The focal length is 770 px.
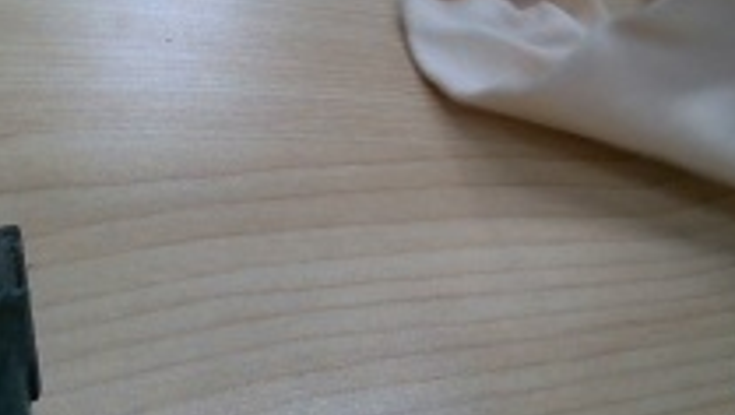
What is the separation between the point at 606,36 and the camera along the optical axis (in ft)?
0.621

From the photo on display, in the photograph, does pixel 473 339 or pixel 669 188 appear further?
pixel 669 188

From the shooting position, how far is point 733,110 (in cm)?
19.2

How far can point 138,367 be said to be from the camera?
4.67 inches

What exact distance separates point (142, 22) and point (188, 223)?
0.058 m

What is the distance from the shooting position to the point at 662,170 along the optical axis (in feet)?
0.699

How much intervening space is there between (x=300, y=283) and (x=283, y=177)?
0.026 metres

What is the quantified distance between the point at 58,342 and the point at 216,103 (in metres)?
0.067

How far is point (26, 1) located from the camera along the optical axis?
16.4 centimetres

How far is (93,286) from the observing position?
0.411 ft

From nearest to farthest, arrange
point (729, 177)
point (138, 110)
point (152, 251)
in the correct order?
point (152, 251) < point (138, 110) < point (729, 177)

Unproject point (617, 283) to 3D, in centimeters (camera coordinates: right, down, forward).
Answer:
(5.6, 1.7, 17.6)

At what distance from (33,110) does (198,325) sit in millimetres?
56

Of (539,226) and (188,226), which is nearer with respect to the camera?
(188,226)

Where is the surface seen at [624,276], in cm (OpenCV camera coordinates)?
(5.8, 1.6, 17.9)

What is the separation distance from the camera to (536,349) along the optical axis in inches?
6.04

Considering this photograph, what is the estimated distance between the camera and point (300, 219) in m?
0.153

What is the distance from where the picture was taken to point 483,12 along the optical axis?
8.57 inches

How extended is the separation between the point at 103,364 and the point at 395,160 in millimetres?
83

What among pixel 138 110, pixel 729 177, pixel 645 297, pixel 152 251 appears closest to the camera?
pixel 152 251

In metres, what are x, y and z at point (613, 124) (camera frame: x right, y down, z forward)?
(0.061, -0.020, 0.195)

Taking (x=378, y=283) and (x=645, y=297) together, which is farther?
(x=645, y=297)

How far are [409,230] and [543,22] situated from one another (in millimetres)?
92
